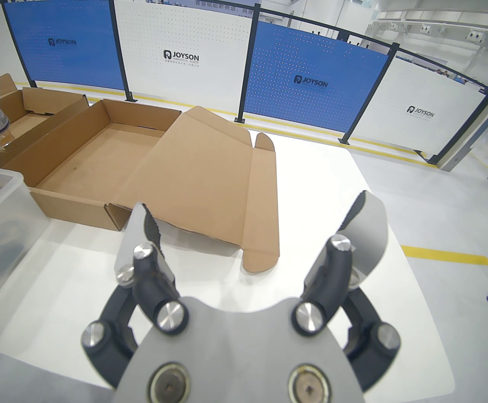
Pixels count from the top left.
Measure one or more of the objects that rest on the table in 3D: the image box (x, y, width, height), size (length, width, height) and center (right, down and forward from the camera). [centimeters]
open brown cardboard box: [5, 100, 274, 172], [54.5, 36.3, 6.7], [-18.6, -9.9, 37.8] cm

